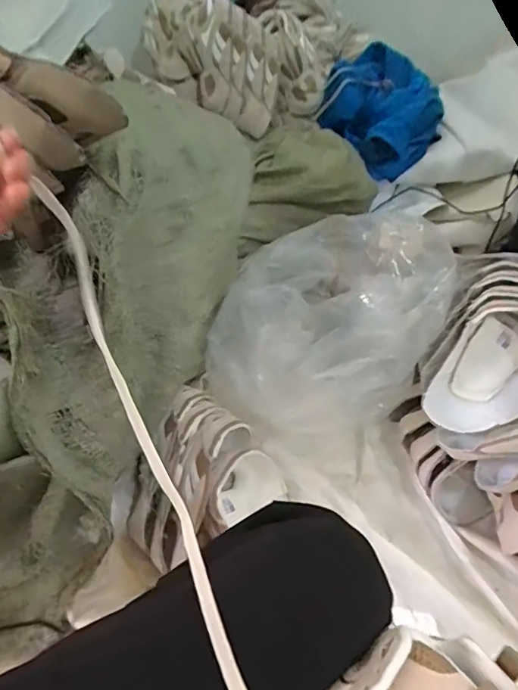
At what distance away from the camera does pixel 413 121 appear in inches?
48.35

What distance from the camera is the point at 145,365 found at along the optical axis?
64.2cm

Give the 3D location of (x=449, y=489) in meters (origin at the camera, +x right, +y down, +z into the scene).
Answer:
(0.291, 0.222, 0.783)

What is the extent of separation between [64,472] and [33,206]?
299mm

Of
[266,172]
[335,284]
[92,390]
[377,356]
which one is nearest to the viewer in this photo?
[92,390]

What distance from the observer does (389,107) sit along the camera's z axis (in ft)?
4.071

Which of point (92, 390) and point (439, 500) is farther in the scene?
point (439, 500)

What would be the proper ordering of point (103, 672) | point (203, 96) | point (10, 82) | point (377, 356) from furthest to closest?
1. point (203, 96)
2. point (377, 356)
3. point (10, 82)
4. point (103, 672)

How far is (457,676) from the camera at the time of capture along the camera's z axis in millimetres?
293

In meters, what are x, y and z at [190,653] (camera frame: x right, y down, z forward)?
(-0.044, 0.198, 0.329)

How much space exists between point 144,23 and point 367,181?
61.3cm

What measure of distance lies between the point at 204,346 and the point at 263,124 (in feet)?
2.055

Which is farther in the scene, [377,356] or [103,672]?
[377,356]

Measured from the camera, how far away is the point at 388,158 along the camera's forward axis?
1219 mm

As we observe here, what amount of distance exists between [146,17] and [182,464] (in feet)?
3.283

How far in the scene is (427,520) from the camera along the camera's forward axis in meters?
0.791

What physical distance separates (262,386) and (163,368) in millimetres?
149

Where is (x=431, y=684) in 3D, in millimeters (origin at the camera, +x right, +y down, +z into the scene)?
(97, 191, 289)

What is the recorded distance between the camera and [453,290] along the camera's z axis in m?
0.785

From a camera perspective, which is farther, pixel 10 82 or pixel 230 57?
pixel 230 57

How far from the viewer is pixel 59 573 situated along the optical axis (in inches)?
25.79

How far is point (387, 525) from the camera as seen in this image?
764mm

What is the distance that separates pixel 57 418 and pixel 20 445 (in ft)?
0.159
